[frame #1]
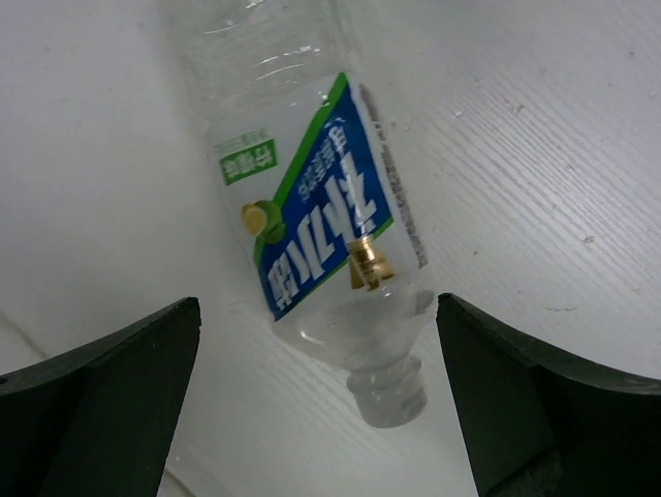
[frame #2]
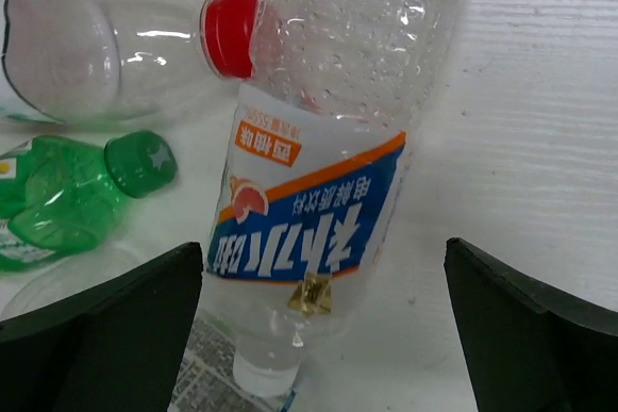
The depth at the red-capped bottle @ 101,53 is 17 centimetres.
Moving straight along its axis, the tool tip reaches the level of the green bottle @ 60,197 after 5 centimetres.
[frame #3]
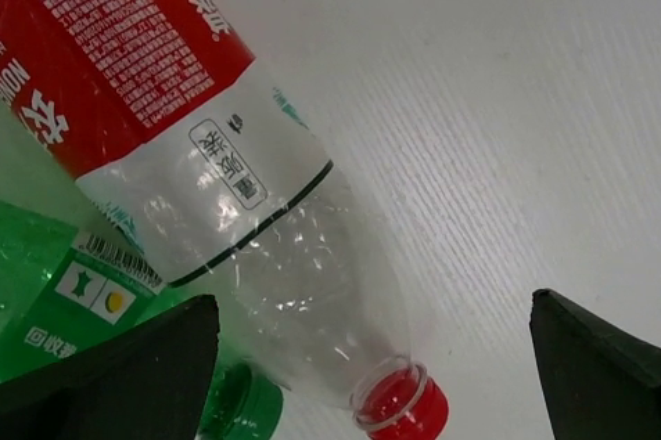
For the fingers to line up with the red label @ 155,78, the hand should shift 5 centimetres left.
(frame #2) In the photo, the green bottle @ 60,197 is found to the left of the gripper.
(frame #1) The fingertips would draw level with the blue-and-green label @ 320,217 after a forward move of 1 centimetre.
